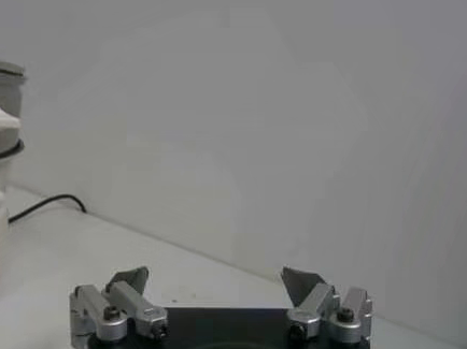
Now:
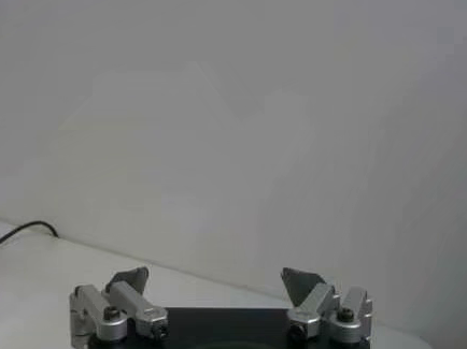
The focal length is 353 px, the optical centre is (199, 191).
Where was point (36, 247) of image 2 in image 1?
[63, 220]
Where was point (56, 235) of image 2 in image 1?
[84, 210]
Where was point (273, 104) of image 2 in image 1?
[322, 86]
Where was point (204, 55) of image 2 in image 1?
[251, 30]
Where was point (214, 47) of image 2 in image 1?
[262, 22]
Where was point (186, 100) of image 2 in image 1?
[228, 77]
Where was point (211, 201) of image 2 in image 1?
[246, 186]
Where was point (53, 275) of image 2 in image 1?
[78, 249]
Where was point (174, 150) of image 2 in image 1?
[211, 130]
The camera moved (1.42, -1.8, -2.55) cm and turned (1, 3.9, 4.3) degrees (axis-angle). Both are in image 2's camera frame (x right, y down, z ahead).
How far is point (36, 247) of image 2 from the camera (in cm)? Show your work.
Match in image 1: (63, 220)
Lens distortion: small
Without the rotation = (63, 220) rotated by (-1, -3.9, -4.3) degrees = (37, 239)
Shift in y = 239 - 247 = -8 px, too small to triangulate
Depth by eye ≈ 59.3 cm
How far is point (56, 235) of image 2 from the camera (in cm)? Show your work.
Match in image 1: (84, 210)
Lens distortion: small
Without the rotation = (84, 210) rotated by (-1, -3.9, -4.3) degrees = (59, 226)
Shift in y = 226 - 235 = -9 px, too small to triangulate
Depth by eye ≈ 64.4 cm
